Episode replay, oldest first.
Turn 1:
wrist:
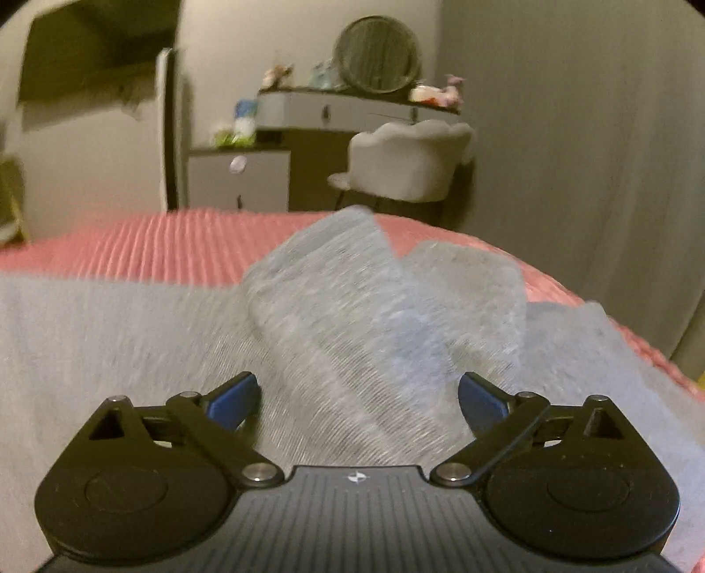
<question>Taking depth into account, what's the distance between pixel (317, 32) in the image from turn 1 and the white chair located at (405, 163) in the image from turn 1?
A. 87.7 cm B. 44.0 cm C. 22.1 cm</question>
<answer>A</answer>
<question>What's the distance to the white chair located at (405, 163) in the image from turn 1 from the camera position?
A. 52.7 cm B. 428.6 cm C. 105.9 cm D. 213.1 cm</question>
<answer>C</answer>
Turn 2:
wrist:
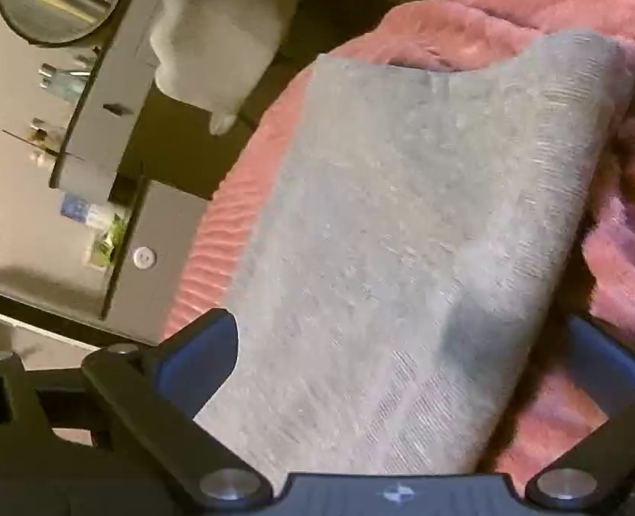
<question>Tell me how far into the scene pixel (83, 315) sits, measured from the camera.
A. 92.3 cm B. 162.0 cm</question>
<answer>B</answer>
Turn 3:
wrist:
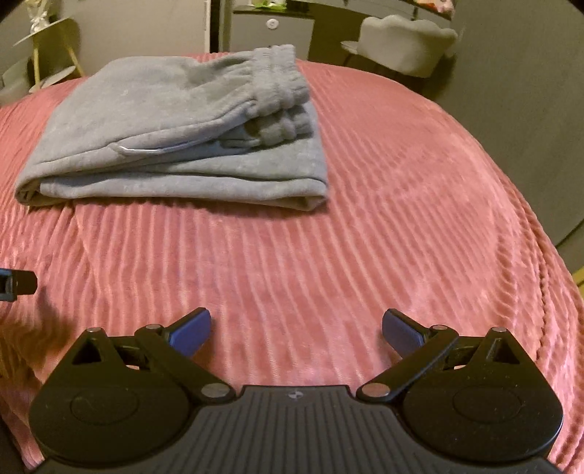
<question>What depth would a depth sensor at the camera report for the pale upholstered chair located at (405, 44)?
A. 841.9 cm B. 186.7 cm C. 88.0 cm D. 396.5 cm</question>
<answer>C</answer>
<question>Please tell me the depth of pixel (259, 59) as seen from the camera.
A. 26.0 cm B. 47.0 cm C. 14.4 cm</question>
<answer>A</answer>
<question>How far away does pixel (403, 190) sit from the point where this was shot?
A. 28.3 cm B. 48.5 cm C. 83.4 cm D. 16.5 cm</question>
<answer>A</answer>
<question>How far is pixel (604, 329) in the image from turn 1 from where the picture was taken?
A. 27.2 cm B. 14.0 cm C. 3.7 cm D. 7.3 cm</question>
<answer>A</answer>
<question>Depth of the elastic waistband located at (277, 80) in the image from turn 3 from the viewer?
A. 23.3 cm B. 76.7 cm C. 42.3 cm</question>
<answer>A</answer>
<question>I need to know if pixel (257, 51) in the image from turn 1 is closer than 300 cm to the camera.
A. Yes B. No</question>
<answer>A</answer>
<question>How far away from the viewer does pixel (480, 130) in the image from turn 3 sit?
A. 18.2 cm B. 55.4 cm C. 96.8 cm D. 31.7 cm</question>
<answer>C</answer>
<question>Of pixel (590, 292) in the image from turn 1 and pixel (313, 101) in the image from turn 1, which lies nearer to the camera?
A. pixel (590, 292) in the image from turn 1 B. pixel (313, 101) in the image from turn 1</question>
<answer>A</answer>
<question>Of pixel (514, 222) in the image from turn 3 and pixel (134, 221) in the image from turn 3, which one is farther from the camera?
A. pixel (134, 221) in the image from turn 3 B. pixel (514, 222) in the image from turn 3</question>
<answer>B</answer>
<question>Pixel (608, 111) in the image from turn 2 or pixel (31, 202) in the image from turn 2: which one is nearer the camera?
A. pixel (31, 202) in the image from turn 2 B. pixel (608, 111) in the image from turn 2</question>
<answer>B</answer>
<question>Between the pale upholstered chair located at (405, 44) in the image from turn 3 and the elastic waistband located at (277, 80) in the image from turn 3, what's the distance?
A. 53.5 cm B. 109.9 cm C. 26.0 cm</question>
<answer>B</answer>
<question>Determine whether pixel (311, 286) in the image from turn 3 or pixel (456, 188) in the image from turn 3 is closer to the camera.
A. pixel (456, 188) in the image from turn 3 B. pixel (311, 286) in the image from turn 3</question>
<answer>B</answer>
